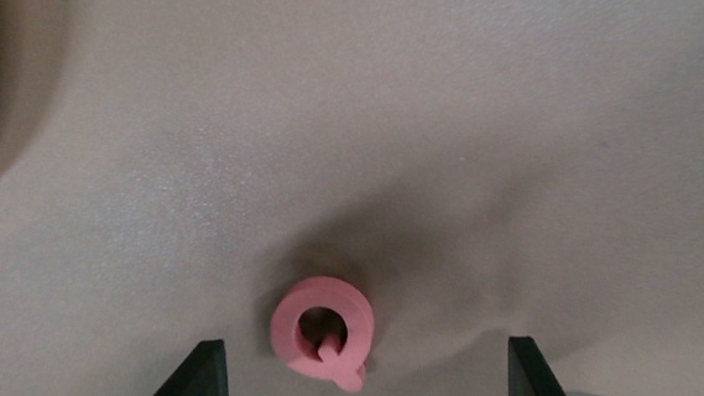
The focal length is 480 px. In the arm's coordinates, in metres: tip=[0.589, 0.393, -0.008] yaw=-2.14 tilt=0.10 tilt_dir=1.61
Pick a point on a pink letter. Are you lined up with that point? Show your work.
Pink letter: pixel (323, 334)
Where the gripper would land: (367, 347)
Error right in the image ~ -0.014 m
Error up in the image ~ 0.005 m
Image right, in the arm's axes = (cos(yaw), sin(yaw)) = (cos(-2.14), sin(-2.14)) = (-0.539, -0.842)
Image up, in the arm's axes = (-sin(yaw), cos(yaw)) = (0.842, -0.539)
Move = error right * image right + error up * image up = -0.014 * (-0.539, -0.842) + 0.005 * (0.842, -0.539) = (0.012, 0.009) m
Goal = tip + move = (0.589, 0.393) + (0.012, 0.009) = (0.601, 0.402) m
Length of the move = sqrt(0.012**2 + 0.009**2) = 0.015 m
Lined up (within 0.02 m)? 0.015 < 0.02, so yes
